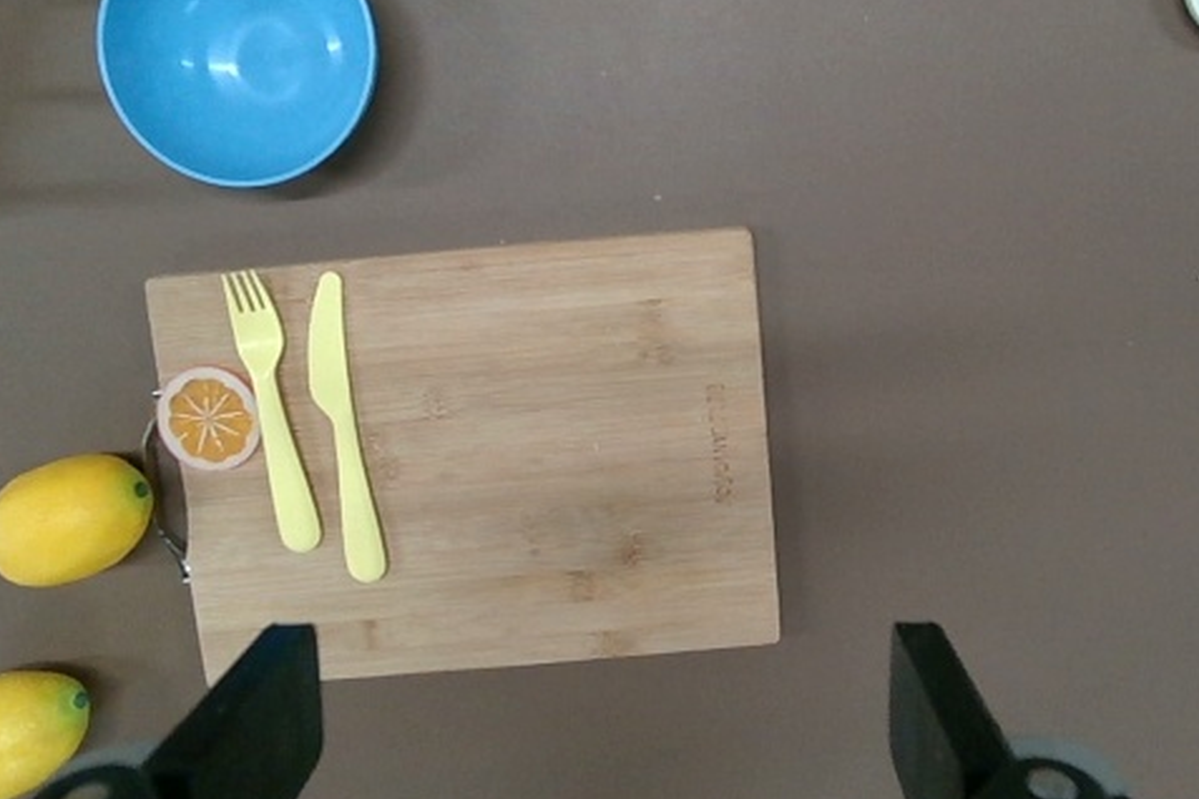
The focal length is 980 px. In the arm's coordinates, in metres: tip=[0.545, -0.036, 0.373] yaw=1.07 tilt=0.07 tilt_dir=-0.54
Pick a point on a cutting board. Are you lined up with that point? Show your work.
Cutting board: pixel (564, 415)
Where the gripper would land: (651, 289)
Gap right in the image ≈ -0.050 m
Gap up in the image ≈ -0.069 m
Image right, in the arm's axes = (cos(yaw), sin(yaw)) = (cos(1.07), sin(1.07)) = (0.480, 0.877)
Image up, in the arm's axes = (-sin(yaw), cos(yaw)) = (-0.877, 0.480)
Move = gap right × image right + gap up × image up = -0.050 × (0.480, 0.877) + (-0.069) × (-0.877, 0.480) = (0.037, -0.077) m
Goal = tip + move = (0.545, -0.036) + (0.037, -0.077) = (0.582, -0.113) m
Length of the move = √(0.037² + (-0.077)²) = 0.085 m
Lined up (within 0.02 m)? 0.085 ≥ 0.02, so no
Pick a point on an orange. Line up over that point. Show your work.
Orange: pixel (204, 405)
Where the gripper would land: (651, 289)
Gap right in the image ≈ -0.245 m
Gap up in the image ≈ -0.058 m
Image right, in the arm's axes = (cos(yaw), sin(yaw)) = (cos(1.07), sin(1.07)) = (0.480, 0.877)
Image up, in the arm's axes = (-sin(yaw), cos(yaw)) = (-0.877, 0.480)
Move = gap right × image right + gap up × image up = -0.245 × (0.480, 0.877) + (-0.058) × (-0.877, 0.480) = (-0.067, -0.243) m
Goal = tip + move = (0.545, -0.036) + (-0.067, -0.243) = (0.478, -0.279) m
Length of the move = √((-0.067)² + (-0.243)²) = 0.252 m
Already lined up (within 0.02 m)? 0.252 ≥ 0.02, so no
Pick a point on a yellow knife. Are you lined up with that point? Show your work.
Yellow knife: pixel (328, 340)
Where the gripper would land: (651, 289)
Gap right in the image ≈ -0.176 m
Gap up in the image ≈ -0.024 m
Image right, in the arm's axes = (cos(yaw), sin(yaw)) = (cos(1.07), sin(1.07)) = (0.480, 0.877)
Image up, in the arm's axes = (-sin(yaw), cos(yaw)) = (-0.877, 0.480)
Move = gap right × image right + gap up × image up = -0.176 × (0.480, 0.877) + (-0.024) × (-0.877, 0.480) = (-0.063, -0.166) m
Goal = tip + move = (0.545, -0.036) + (-0.063, -0.166) = (0.482, -0.202) m
Length of the move = √((-0.063)² + (-0.166)²) = 0.178 m
Lined up (within 0.02 m)? 0.178 ≥ 0.02, so no
